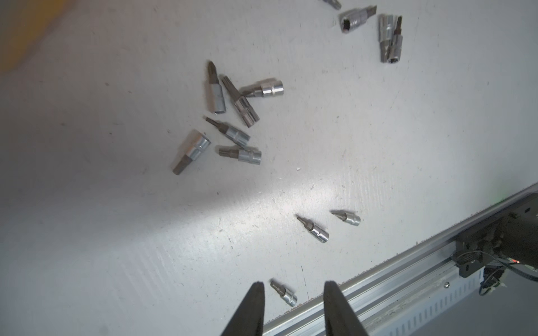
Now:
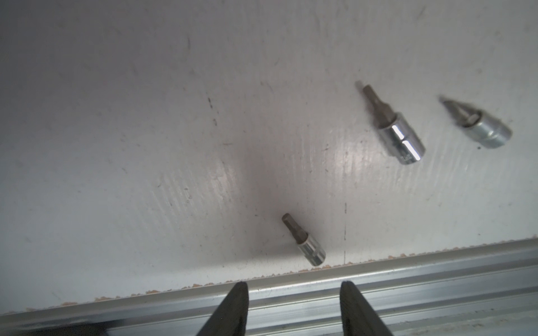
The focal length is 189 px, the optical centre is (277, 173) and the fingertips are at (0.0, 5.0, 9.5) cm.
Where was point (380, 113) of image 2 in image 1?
[307, 225]
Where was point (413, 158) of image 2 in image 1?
[325, 239]
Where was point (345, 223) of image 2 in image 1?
[303, 276]
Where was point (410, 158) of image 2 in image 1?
[324, 240]
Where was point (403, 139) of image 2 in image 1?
[319, 233]
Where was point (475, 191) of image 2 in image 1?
[359, 242]
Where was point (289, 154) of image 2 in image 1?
[269, 250]
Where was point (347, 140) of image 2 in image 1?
[295, 238]
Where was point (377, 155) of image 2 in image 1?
[310, 240]
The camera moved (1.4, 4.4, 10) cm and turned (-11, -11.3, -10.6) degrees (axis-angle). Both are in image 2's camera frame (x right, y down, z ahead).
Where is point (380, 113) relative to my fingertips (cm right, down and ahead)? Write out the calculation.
In image 1: (307, 225)
Lens distortion: small, but non-square pixels can throw off triangulation
Estimated depth: about 8.3 cm
Right of the camera = (x - centre x) * depth / focal length = (380 - 277) * 8.3 / 189 = 4.5 cm
Down from the camera = (y - centre y) * depth / focal length = (113 - 173) * 8.3 / 189 = -2.6 cm
From the fingertips = (right, down, depth) - fingertips = (4.5, -2.6, 8.3) - (0.0, 5.0, 9.5) = (4.5, -7.6, -1.2) cm
Between the fingers? no
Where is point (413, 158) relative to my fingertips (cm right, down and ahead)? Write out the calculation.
In image 1: (325, 239)
Lens distortion: small
Without the rotation = (325, 239) rotated by (11, 11.3, 10.6) degrees = (353, 215)
Disparity in x = 353 - 413 = -60 px
Pixels from centre = 353 - 277 = 76 px
Depth = (focal length * move right - pixels from centre * move ahead) / disparity = (189 * 1.4 - 76 * 10) / (-60) = (264.6 - 760) / (-60) = -495.4 / (-60) = 8.3 cm
Right of the camera = (x - centre x) * depth / focal length = (413 - 277) * 8.3 / 189 = 6.0 cm
Down from the camera = (y - centre y) * depth / focal length = (158 - 173) * 8.3 / 189 = -0.7 cm
From the fingertips = (right, down, depth) - fingertips = (6.0, -0.7, 8.3) - (0.0, 5.0, 9.5) = (6.0, -5.7, -1.2) cm
Between the fingers? no
